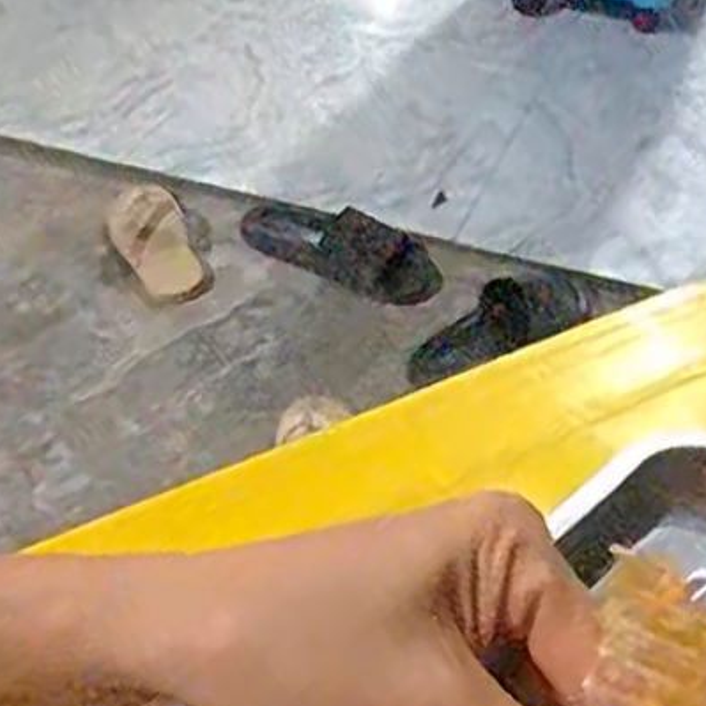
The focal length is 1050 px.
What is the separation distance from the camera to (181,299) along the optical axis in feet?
4.475

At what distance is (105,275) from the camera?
141.2cm

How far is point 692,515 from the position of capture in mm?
422

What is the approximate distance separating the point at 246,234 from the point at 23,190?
345 mm

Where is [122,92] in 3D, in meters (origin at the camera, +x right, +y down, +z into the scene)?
(-0.369, -0.418, 1.670)

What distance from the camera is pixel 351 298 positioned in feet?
4.403

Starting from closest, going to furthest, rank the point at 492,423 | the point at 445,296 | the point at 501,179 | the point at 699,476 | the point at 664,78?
the point at 699,476, the point at 492,423, the point at 445,296, the point at 501,179, the point at 664,78

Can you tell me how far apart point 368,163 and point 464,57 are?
14.17 inches

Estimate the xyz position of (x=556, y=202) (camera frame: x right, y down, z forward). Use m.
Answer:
(0.285, -0.211, 1.456)

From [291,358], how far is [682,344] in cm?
79.5

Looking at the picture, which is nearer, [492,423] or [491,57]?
[492,423]

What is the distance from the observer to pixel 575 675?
0.223 metres

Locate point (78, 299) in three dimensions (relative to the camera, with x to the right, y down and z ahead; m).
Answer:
(-0.354, -0.069, 1.358)

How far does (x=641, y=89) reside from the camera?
1687 millimetres

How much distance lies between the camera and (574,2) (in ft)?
5.875

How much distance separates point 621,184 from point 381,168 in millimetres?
347

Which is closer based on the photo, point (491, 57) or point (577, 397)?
point (577, 397)

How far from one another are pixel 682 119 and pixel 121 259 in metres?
0.890

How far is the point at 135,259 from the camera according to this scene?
56.03 inches

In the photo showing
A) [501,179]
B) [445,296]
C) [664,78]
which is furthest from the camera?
[664,78]

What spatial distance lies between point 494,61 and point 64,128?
704 millimetres

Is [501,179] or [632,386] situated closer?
[632,386]

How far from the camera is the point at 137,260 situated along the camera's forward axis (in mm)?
1419
